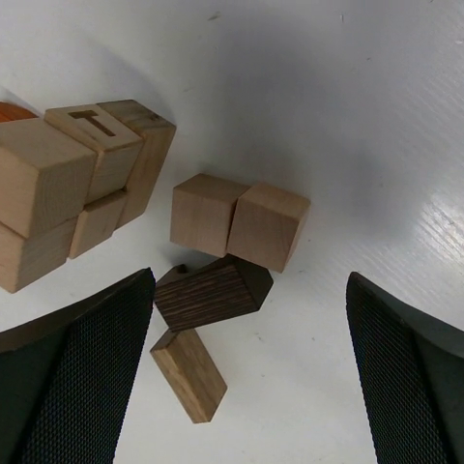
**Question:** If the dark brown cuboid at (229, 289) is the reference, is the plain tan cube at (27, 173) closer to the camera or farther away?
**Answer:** Closer.

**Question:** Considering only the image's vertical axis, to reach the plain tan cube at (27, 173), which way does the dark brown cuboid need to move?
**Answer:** Up.

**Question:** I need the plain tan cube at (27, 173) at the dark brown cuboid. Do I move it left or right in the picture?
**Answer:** Right.

